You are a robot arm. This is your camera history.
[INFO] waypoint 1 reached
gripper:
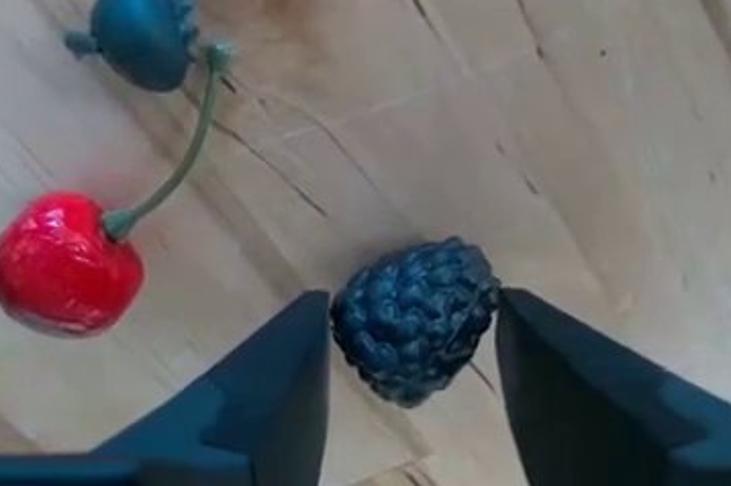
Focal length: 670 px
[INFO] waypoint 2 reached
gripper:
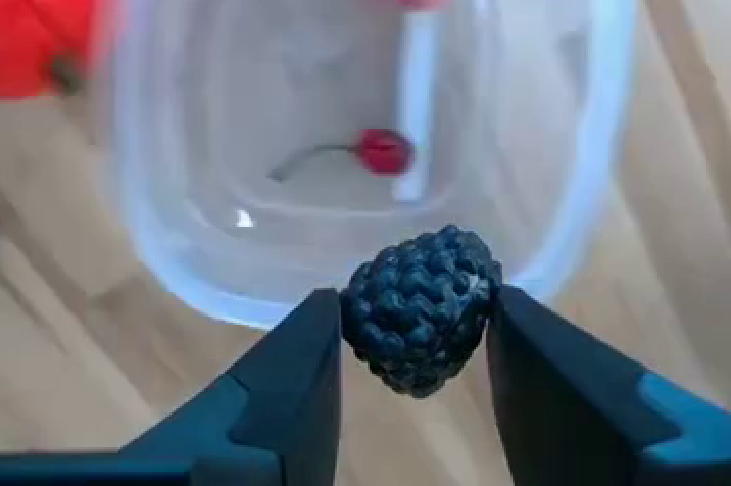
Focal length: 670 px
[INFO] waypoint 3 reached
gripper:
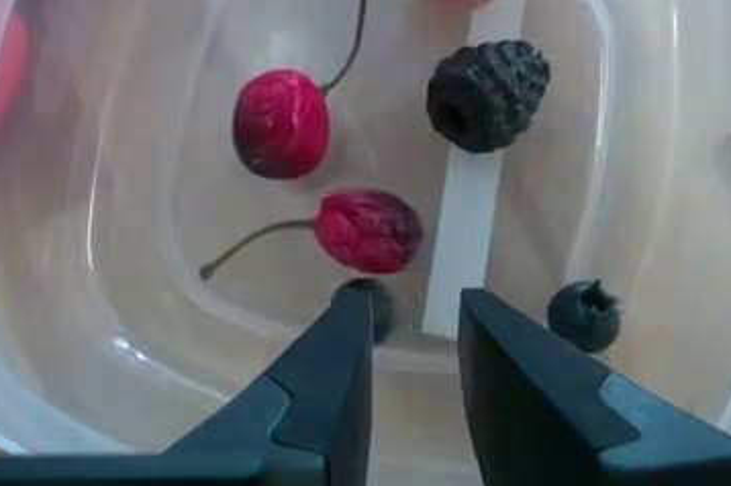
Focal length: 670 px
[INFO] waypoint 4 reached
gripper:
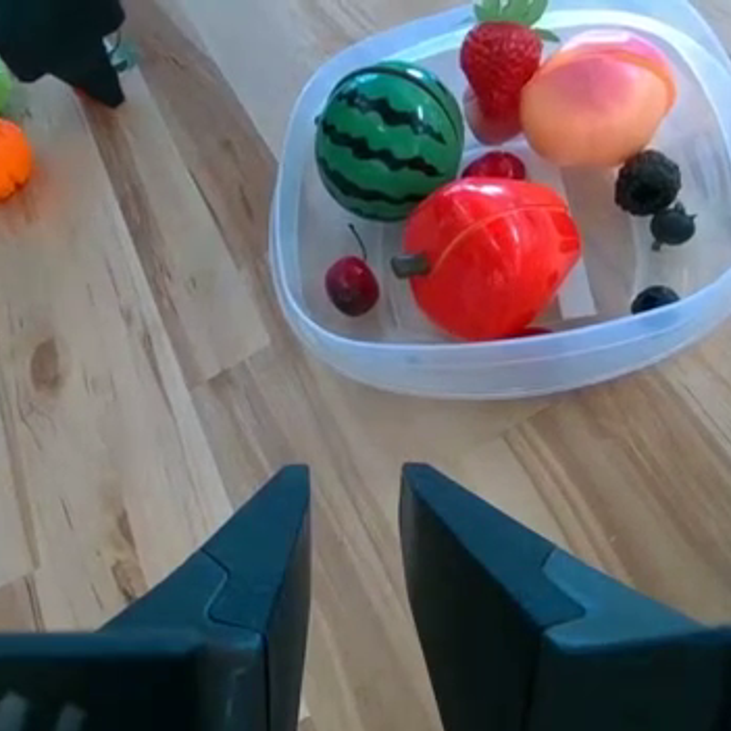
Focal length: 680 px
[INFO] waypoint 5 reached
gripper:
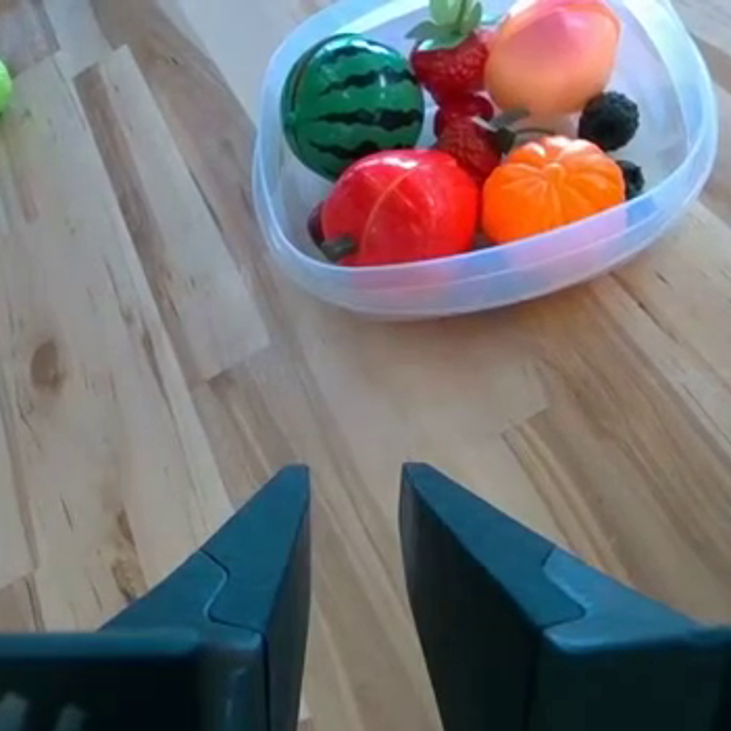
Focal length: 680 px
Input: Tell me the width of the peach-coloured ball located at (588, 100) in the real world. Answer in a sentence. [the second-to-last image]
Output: I'd estimate 0.052 m.
